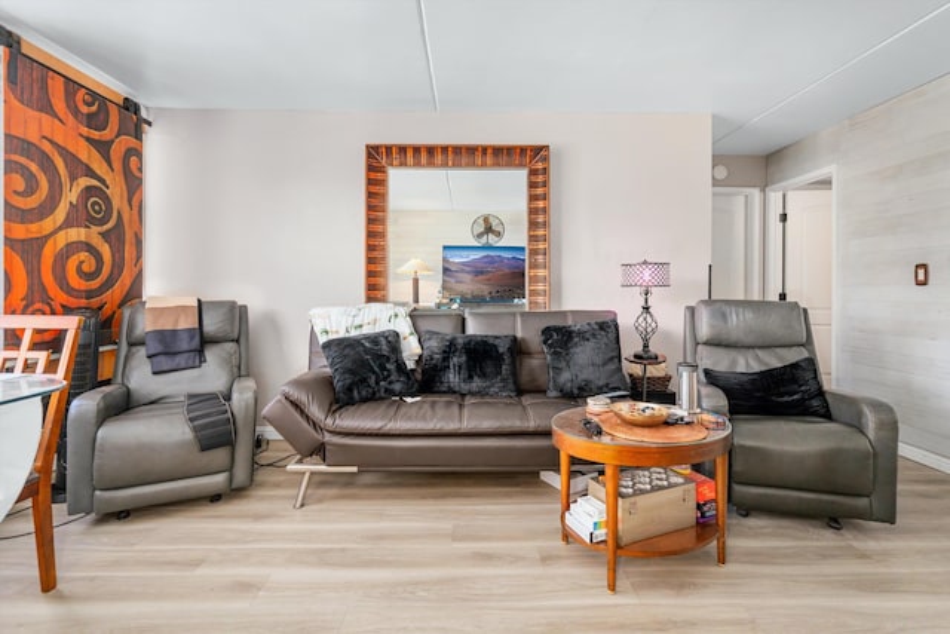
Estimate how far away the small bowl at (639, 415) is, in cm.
180.1
